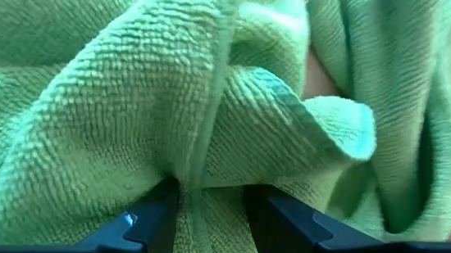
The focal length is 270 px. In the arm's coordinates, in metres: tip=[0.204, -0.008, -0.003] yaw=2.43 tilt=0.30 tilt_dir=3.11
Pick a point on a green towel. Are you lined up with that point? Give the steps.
Green towel: pixel (195, 177)
Spot straight below the gripper: (218, 191)
Offset right in the picture ~ -0.012 m
Offset up in the picture ~ 0.011 m
Picture right, in the arm's axes = (cos(yaw), sin(yaw)) = (cos(2.43), sin(2.43)) = (-0.757, 0.653)
Picture up, in the arm's axes = (-sin(yaw), cos(yaw)) = (-0.653, -0.757)
Move = offset right * picture right + offset up * picture up = -0.012 * (-0.757, 0.653) + 0.011 * (-0.653, -0.757) = (0.002, -0.016) m
Goal = tip + move = (0.204, -0.008) + (0.002, -0.016) = (0.206, -0.024) m
Distance to move = sqrt(0.002**2 + (-0.016)**2) = 0.016 m
Lined up (within 0.02 m)? 0.016 < 0.02, so yes
